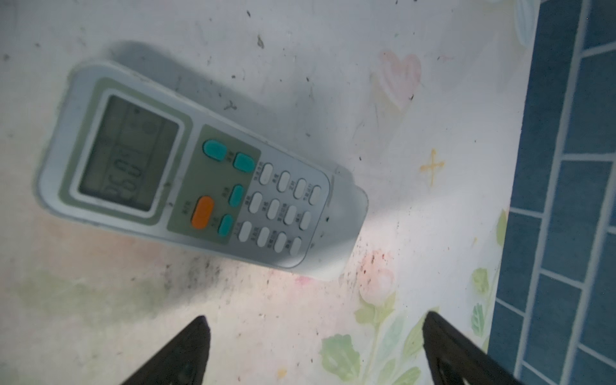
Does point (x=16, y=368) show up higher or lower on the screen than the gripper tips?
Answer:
lower
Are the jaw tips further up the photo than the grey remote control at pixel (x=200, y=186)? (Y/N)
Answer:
N
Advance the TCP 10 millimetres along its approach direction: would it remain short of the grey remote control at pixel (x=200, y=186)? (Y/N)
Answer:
Y
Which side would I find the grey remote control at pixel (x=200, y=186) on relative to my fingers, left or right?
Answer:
left
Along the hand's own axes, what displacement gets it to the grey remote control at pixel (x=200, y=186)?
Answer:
left by 45 millimetres, up by 52 millimetres, forward by 21 millimetres
